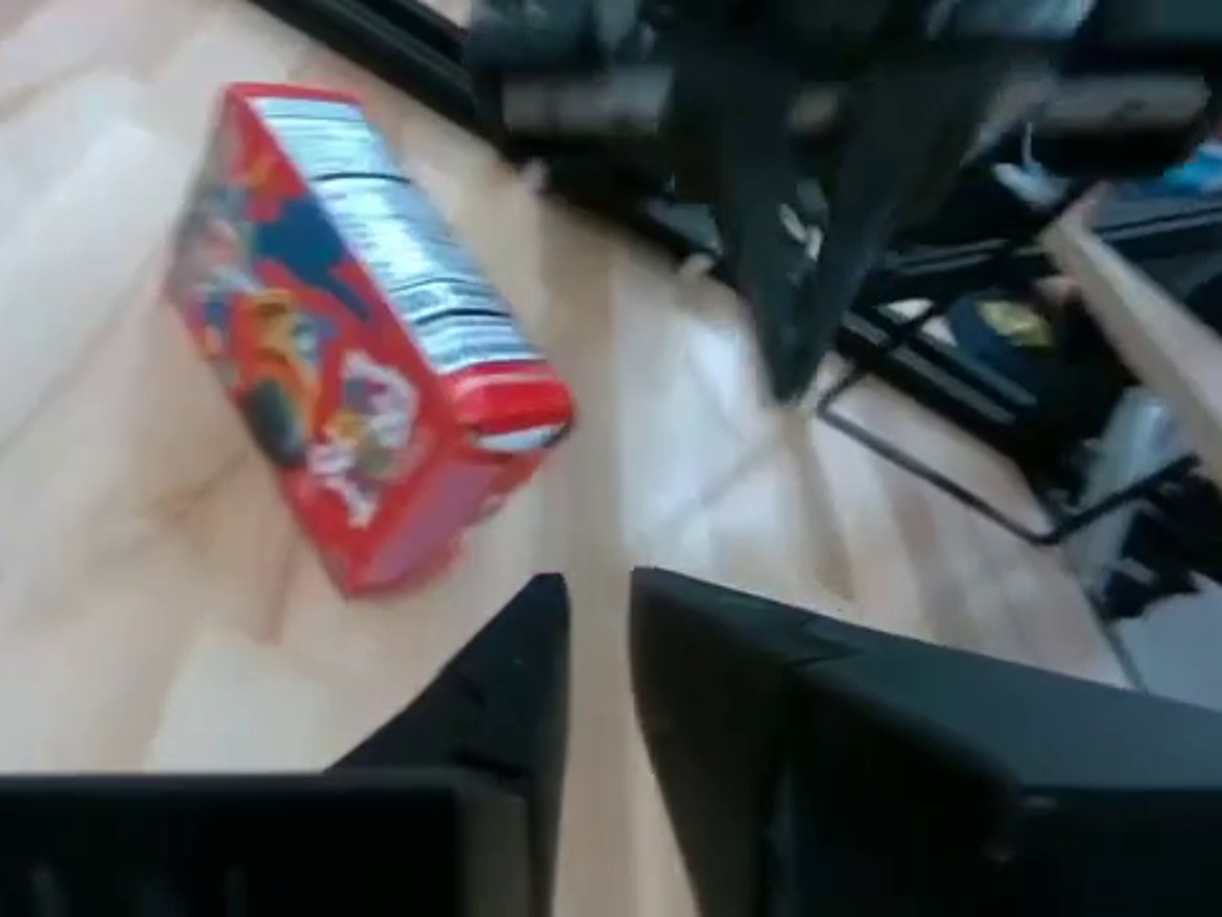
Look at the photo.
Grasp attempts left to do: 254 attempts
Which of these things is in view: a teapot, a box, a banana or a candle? Box
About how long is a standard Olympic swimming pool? A standard Olympic swimming pool is 50 metres long.
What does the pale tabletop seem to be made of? Light-coloured wood
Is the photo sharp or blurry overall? The photo is blurry overall, with soft edges and unreadable print.
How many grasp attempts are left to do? There are 254 attempts left to do.
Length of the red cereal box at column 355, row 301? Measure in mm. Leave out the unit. 130
